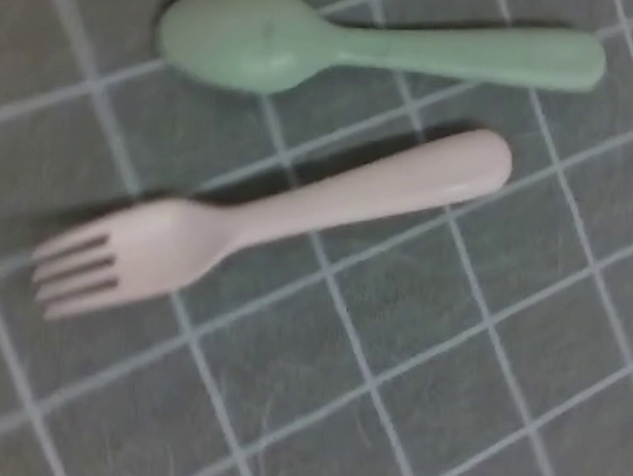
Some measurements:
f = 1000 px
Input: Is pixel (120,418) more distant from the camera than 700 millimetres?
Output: nope
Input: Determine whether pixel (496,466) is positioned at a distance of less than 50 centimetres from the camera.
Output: yep
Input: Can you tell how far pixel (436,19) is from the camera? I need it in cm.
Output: 36.3 centimetres
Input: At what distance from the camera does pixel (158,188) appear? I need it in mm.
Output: 323 millimetres
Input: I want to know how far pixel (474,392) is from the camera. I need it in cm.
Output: 35.4 centimetres
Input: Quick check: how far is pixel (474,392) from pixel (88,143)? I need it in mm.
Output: 157 millimetres
